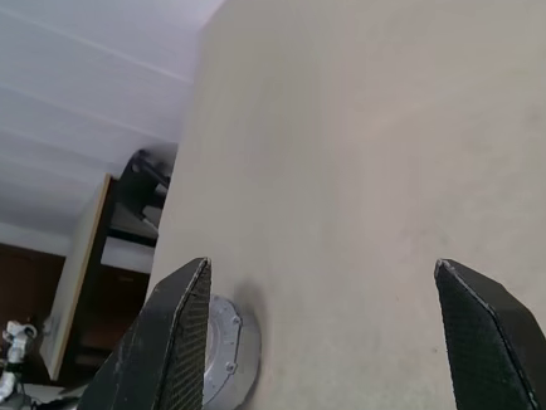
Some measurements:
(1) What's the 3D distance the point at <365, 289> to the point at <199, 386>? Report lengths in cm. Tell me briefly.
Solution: My estimate is 19.3 centimetres.
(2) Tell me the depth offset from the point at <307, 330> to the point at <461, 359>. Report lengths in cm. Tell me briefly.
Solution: Something like -21.9 centimetres.
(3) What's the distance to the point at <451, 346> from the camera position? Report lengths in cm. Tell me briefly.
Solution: Around 9.7 centimetres.
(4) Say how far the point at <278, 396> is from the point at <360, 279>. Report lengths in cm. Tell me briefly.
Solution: approx 10.5 centimetres
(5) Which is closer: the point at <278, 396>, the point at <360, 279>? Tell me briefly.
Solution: The point at <360, 279> is closer.
